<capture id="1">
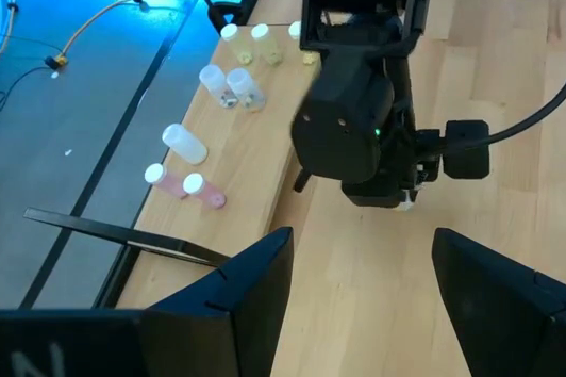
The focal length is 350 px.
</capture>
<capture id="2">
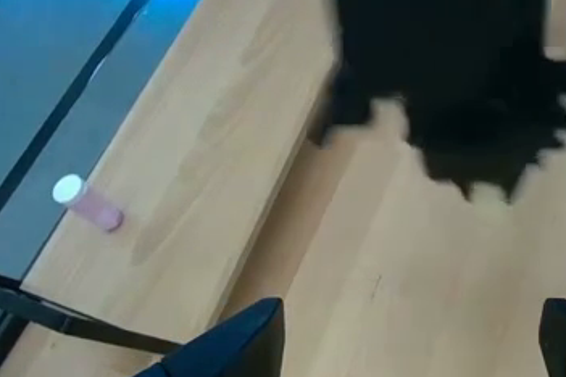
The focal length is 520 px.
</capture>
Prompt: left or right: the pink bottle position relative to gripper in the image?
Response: left

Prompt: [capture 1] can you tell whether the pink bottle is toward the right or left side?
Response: left

